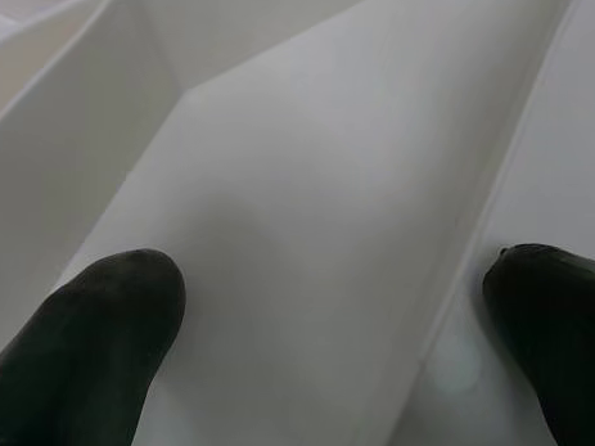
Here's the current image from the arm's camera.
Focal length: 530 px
I need the actual distance from the surface at (186,158) to the surface at (112,252), not the on-screen one. Give it in centimeters. Number only.
2.7
Give me the range from the camera to the surface at (468,373). Give it in centimeters. Number only.
9.3
What distance is there between the surface at (80,72) and the surface at (345,184)? Give it in centimeters. Number only.
6.3
Report the depth value at the surface at (80,72). Give it in centimeters. Number only.
11.2
